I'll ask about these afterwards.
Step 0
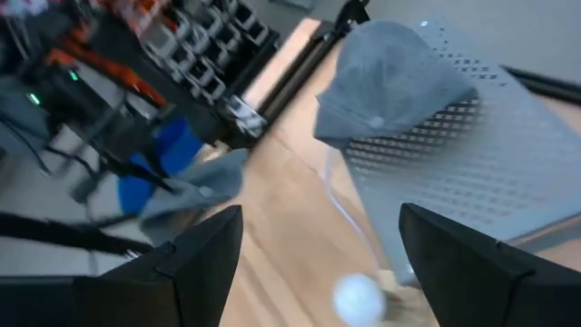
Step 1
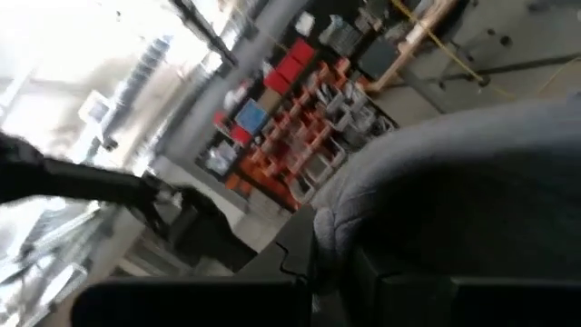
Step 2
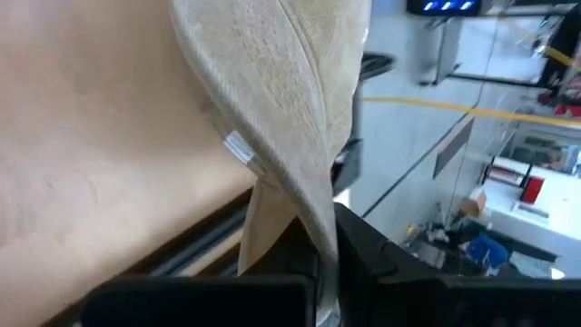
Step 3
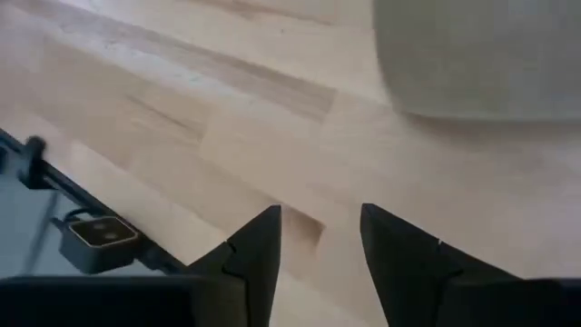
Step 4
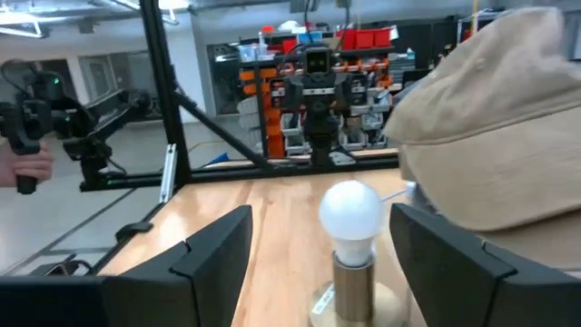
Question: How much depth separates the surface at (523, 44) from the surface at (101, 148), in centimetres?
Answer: 54.2 cm.

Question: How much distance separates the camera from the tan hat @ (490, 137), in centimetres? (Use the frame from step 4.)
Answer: 20.5 cm.

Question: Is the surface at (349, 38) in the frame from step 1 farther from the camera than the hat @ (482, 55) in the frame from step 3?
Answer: Yes.

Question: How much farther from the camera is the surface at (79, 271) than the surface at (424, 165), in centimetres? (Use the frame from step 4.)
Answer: 16.9 cm.

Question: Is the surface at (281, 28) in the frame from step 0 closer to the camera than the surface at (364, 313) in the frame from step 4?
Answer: No.

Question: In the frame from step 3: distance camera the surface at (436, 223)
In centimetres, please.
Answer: 18.7 cm.

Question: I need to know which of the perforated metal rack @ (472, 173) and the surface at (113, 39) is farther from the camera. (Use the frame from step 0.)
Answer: The surface at (113, 39).

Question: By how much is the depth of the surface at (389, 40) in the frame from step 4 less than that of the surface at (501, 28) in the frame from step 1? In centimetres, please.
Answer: 35.7 cm.

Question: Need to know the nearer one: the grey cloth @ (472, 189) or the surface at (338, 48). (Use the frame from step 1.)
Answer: The grey cloth @ (472, 189).

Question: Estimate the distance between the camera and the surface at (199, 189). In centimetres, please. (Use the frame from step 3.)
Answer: 25.8 cm.

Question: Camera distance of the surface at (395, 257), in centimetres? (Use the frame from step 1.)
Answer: 6.5 cm.

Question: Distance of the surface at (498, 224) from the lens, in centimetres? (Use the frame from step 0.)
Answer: 28.1 cm.

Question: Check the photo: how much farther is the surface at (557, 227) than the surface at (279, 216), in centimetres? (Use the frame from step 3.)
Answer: 6.5 cm.

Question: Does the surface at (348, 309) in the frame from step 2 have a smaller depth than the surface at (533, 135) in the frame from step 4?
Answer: Yes.

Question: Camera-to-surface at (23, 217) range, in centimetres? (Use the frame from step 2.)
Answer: 17.3 cm.

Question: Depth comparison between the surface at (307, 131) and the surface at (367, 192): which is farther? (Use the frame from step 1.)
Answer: The surface at (307, 131).

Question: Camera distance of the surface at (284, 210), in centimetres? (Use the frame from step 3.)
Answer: 22.6 cm.

